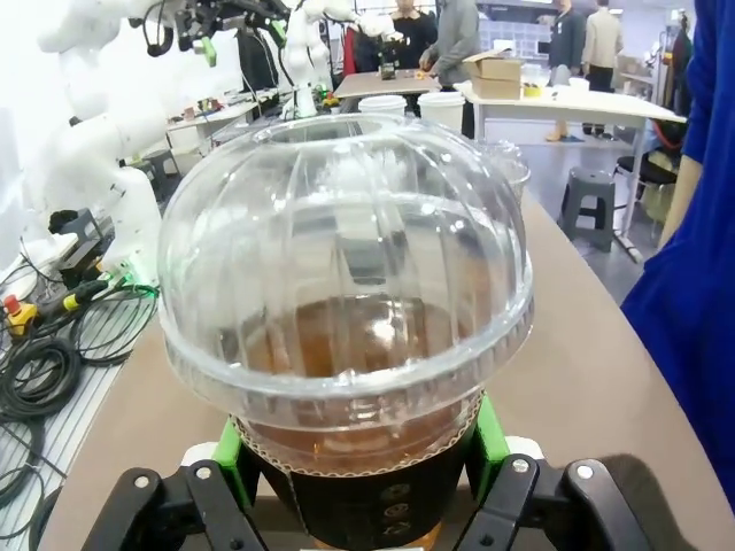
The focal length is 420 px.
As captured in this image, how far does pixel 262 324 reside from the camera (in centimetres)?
7.8

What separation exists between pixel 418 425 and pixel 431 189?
50 mm

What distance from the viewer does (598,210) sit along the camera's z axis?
2.158 metres

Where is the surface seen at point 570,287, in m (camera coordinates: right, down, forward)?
(0.256, 0.001, 0.487)

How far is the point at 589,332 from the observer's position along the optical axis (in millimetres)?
416

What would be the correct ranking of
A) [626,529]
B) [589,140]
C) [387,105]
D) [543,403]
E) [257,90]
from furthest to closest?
[589,140] > [257,90] > [387,105] > [543,403] > [626,529]

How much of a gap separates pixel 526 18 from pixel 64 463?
6.238 m

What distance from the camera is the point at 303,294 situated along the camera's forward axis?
7.8 cm

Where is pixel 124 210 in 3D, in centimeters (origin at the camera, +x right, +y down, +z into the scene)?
(-50.4, -15.8, 75.0)

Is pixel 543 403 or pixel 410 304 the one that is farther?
pixel 543 403

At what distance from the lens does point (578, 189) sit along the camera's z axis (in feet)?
6.818

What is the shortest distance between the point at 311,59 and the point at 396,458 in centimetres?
285.1

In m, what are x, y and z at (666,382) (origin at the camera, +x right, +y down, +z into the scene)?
(0.303, 0.097, 0.339)

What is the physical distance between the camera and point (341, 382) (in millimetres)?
75

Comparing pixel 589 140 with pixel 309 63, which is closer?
pixel 309 63

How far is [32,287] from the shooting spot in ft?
2.665

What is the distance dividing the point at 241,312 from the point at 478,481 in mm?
83

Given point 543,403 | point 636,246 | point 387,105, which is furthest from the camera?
point 636,246

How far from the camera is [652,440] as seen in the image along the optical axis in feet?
0.950

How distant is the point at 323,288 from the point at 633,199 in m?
2.654

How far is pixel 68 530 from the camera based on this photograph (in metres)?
0.250

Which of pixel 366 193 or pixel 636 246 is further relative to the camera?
pixel 636 246

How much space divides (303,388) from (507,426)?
0.304 metres
